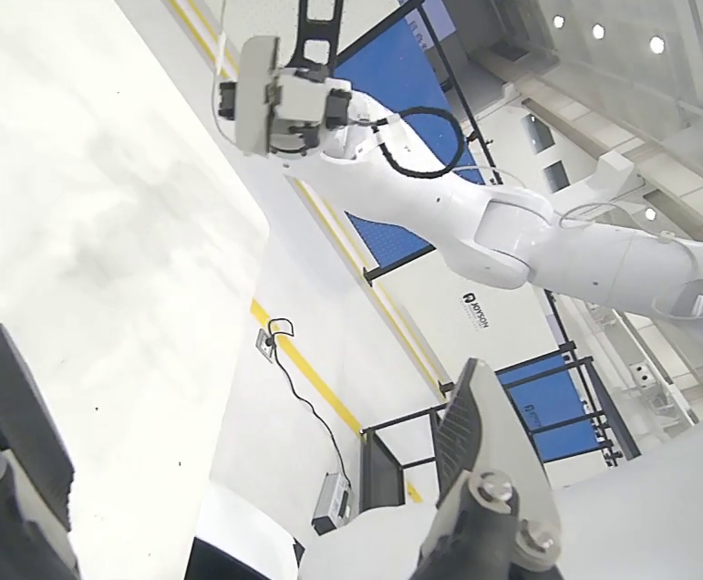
- closer: point (596, 118) or point (284, 77): Point (284, 77).
- larger camera distance point (352, 448) or point (156, 88): Point (352, 448).
- which farther point (125, 170) vs point (151, 13): Point (151, 13).
- point (596, 118) distance from point (151, 13): 5.77 metres.
